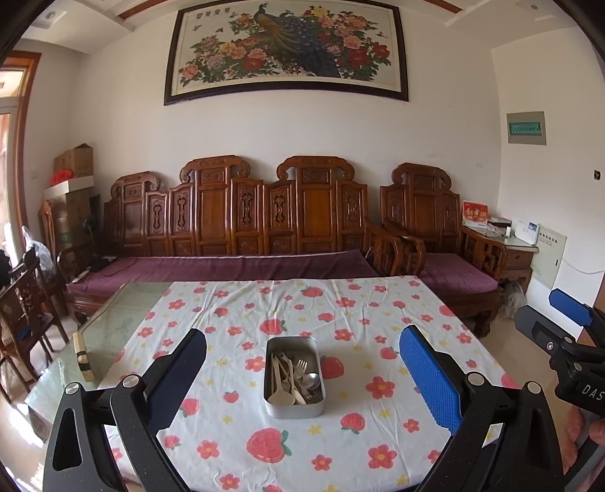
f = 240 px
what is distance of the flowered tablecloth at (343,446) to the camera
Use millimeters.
The depth of the flowered tablecloth at (343,446) is 327 millimeters.
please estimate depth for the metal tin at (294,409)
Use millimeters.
Seen from the camera, the metal tin at (294,409) lies at a depth of 381 millimeters.
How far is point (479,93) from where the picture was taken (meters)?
Point (479,93) has a depth from the camera of 1.393 meters.
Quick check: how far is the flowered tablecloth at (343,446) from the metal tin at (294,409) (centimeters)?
The direct distance between the flowered tablecloth at (343,446) and the metal tin at (294,409) works out to 12.3 centimeters.
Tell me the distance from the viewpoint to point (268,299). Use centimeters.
Relative to the camera, point (268,299) sits at a depth of 84.5 centimeters.
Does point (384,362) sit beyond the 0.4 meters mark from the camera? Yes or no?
Yes
